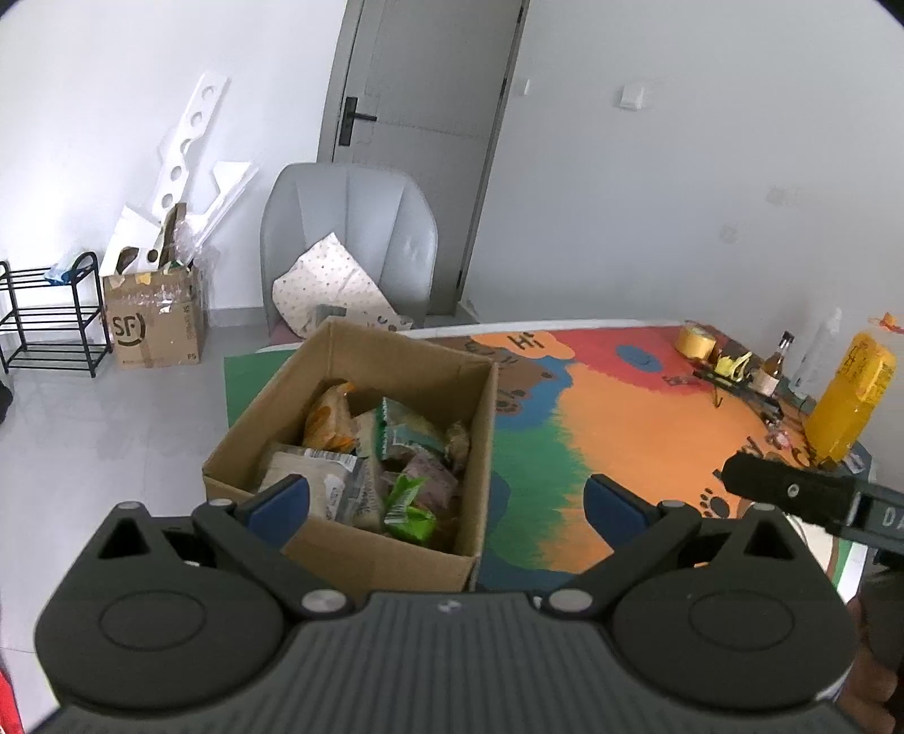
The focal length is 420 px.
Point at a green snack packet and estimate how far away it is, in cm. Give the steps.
Location: (409, 523)
Endpoints: (386, 506), (432, 512)
Apparent size = √((432 - 386)² + (512 - 506)²) = 46 px
Actual size ≈ 2.7 cm
Distance = focal length · actual size / apparent size = 420 · 2.7 / 46 = 24.7 cm
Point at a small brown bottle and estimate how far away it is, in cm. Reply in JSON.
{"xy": [767, 378], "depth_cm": 66.6}
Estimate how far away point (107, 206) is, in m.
1.24
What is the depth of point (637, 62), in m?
1.10
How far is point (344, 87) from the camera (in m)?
1.48
